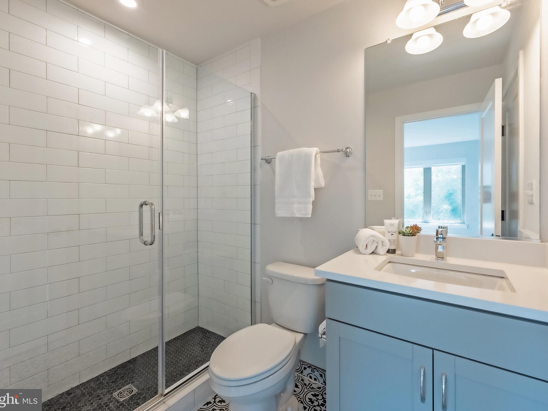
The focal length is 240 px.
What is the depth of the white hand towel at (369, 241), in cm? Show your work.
Opposite edges: (354, 241), (388, 241)
Physical size ≈ 18.8 cm
Apparent size = 388 − 354 = 34 px
Depth = focal length × physical size ÷ apparent size = 240 × 18.8 ÷ 34 = 132.7 cm
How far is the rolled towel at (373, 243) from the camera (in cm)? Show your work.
Opposite edges: (354, 241), (388, 241)
Physical size ≈ 18.8 cm
Apparent size = 388 − 354 = 34 px
Depth = focal length × physical size ÷ apparent size = 240 × 18.8 ÷ 34 = 132.7 cm
